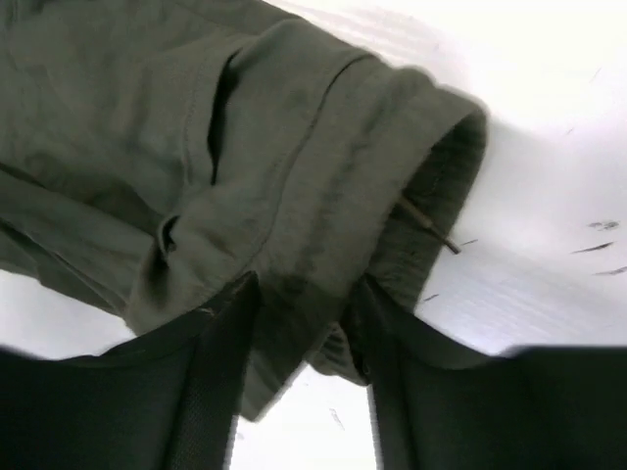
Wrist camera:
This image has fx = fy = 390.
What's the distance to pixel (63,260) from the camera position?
24 cm
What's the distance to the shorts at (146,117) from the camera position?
21 cm
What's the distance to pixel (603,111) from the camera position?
17 cm
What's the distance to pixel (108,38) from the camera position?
22 cm
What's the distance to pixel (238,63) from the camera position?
17 cm
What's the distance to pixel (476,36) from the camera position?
18 cm
